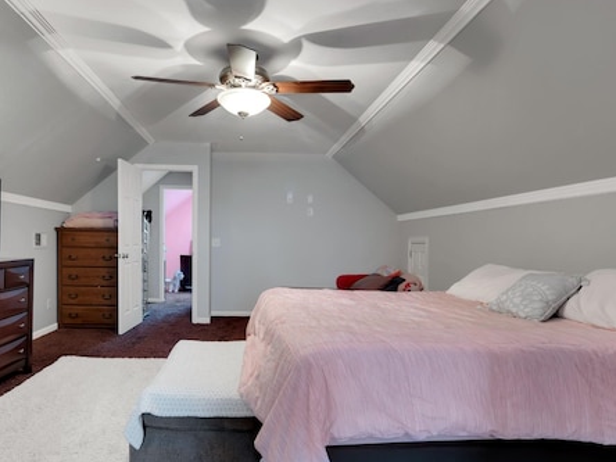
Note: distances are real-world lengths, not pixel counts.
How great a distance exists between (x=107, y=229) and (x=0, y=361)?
211cm

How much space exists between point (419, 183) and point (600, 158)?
190 centimetres

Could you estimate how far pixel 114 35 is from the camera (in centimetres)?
227

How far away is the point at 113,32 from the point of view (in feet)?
7.36

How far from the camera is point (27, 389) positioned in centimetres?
234

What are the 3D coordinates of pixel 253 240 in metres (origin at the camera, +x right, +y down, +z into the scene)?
(-0.82, 0.15, 5.31)

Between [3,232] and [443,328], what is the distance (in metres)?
3.80

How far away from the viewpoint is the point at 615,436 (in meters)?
1.48

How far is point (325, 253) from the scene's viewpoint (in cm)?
550

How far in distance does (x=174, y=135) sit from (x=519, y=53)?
346 centimetres

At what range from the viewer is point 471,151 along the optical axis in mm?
3343

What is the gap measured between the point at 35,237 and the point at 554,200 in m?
4.85

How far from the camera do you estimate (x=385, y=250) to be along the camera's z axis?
5603mm

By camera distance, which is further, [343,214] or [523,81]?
[343,214]

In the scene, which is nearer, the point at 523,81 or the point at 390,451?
the point at 390,451

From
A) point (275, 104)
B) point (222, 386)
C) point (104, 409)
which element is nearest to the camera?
point (222, 386)

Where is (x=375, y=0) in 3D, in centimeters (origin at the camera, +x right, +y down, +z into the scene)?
(33, -122, 213)

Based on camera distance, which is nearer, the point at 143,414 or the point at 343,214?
the point at 143,414

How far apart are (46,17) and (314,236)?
4.02 metres

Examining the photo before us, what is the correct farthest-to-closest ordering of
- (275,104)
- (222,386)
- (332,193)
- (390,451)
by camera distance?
(332,193) > (275,104) > (222,386) > (390,451)

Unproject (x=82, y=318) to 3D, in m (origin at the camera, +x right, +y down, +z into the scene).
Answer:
(-2.75, 1.07, 4.15)

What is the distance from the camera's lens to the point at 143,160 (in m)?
4.61

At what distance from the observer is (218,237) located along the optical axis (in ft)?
17.1
